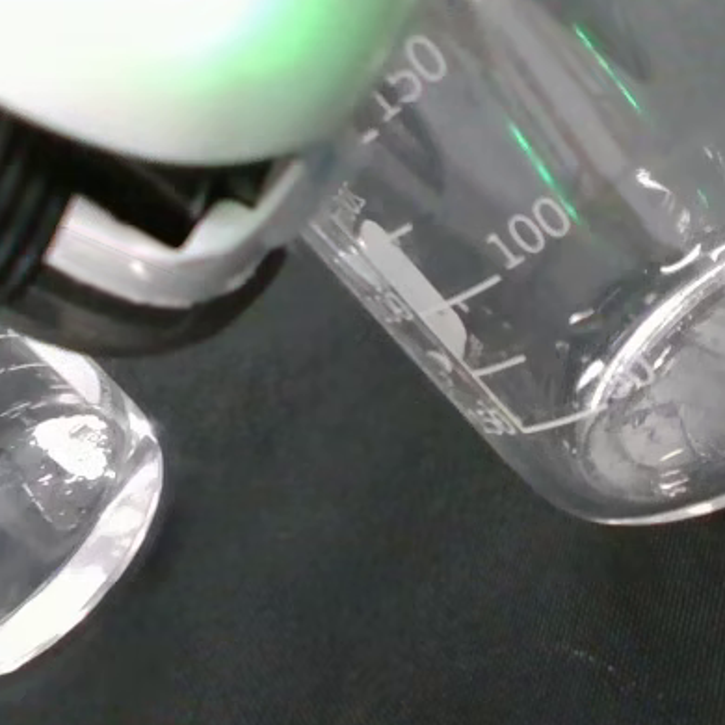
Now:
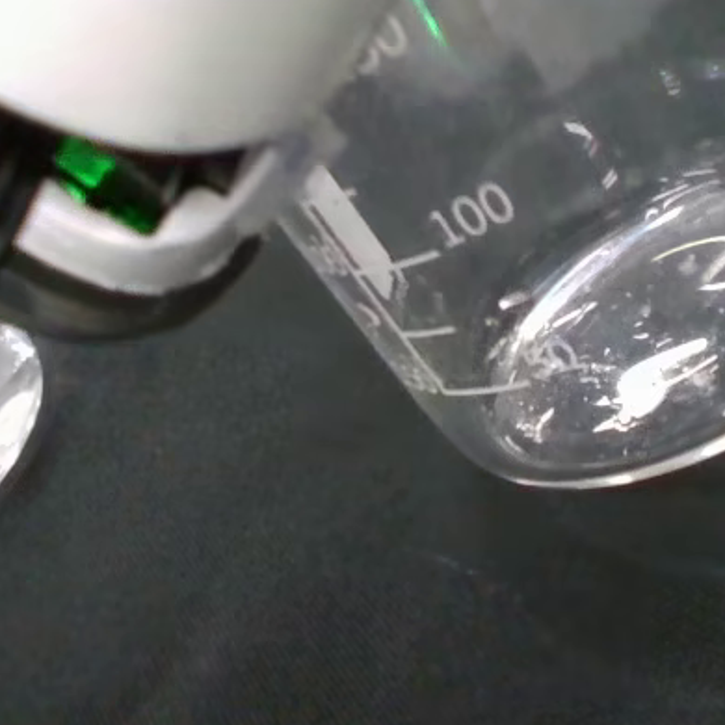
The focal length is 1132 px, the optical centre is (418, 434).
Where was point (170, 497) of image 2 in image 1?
[296, 583]
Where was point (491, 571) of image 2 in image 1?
[630, 667]
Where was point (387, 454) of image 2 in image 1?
[513, 542]
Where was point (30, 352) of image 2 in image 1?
[146, 430]
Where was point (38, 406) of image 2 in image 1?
[159, 489]
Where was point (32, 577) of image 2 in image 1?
[166, 663]
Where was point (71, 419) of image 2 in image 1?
[191, 501]
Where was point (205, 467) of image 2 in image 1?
[329, 553]
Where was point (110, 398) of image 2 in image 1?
[228, 480]
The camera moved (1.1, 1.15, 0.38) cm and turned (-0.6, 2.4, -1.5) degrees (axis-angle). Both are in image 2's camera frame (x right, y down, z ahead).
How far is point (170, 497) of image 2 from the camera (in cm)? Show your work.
In image 1: (296, 583)
Lens distortion: small
Without the rotation = (296, 583) rotated by (0.6, -2.4, 1.5) degrees = (244, 568)
Disparity in x = 244 - 170 = 74 px
Pixels from centre = 244 - 418 = -174 px
Depth = (focal length * move right - pixels from centre * move ahead) / disparity = (1132 * 1.1 - (-174) * 0.38) / 74 = (1245.2 - (-66.12)) / 74 = 1311.32 / 74 = 17.7 cm
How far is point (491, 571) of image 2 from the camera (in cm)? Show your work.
In image 1: (630, 667)
Lens distortion: small
Without the rotation = (630, 667) rotated by (0.6, -2.4, 1.5) degrees = (575, 658)
Disparity in y = 658 - 571 = 87 px
Pixels from centre = 658 - 434 = 224 px
Depth = (focal length * move down - pixels from centre * move ahead) / disparity = (1132 * 1.15 - 224 * 0.38) / 87 = (1301.8 - 85.12) / 87 = 1216.68 / 87 = 14.0 cm
